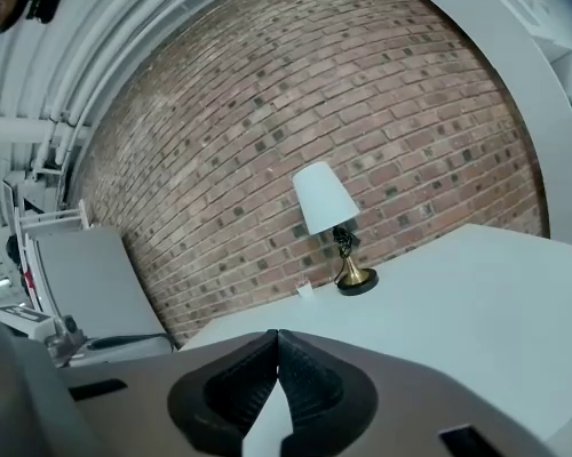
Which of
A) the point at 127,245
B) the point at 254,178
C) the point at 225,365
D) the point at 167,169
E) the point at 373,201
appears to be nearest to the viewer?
the point at 225,365

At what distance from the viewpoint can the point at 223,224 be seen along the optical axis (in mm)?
703

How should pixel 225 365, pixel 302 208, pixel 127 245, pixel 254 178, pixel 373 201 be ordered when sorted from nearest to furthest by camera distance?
pixel 225 365 → pixel 302 208 → pixel 373 201 → pixel 254 178 → pixel 127 245

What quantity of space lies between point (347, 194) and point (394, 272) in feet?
0.92

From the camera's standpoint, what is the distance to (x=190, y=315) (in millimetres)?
822

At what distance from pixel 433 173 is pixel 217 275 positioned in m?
0.96

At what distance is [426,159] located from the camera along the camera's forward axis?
50.7 cm

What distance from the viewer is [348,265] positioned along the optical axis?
0.50m

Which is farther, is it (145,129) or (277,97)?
(145,129)

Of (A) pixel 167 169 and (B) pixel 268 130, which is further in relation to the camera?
(A) pixel 167 169

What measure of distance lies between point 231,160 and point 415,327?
2.519 ft

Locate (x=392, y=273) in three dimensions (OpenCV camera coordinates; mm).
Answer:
(328, 133, 474)

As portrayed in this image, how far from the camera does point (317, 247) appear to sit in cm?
62.7

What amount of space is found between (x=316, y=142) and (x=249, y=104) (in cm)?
32.0

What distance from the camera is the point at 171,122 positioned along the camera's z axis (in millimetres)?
714

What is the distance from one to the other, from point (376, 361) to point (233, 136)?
77.6 centimetres

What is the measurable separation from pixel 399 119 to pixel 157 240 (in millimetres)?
1237

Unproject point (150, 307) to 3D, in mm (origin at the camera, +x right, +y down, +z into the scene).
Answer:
(-790, 452, 780)

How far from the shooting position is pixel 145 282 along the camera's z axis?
0.89 metres

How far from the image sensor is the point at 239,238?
69.4cm

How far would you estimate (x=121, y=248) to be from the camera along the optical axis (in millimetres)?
776

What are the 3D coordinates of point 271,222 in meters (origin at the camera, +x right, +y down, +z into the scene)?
(-0.054, -0.024, 0.656)

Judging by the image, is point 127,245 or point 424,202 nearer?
point 424,202
